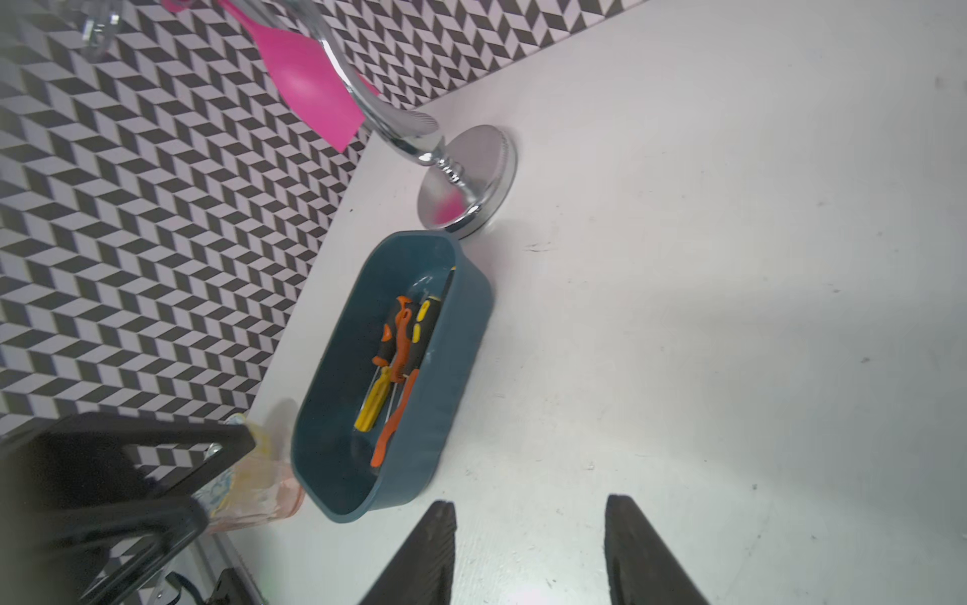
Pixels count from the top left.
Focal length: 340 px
[request] What's the spacing between the jaw tips and the dark teal storage box at x=408, y=265 (metres)?
[reply] 0.334 m.
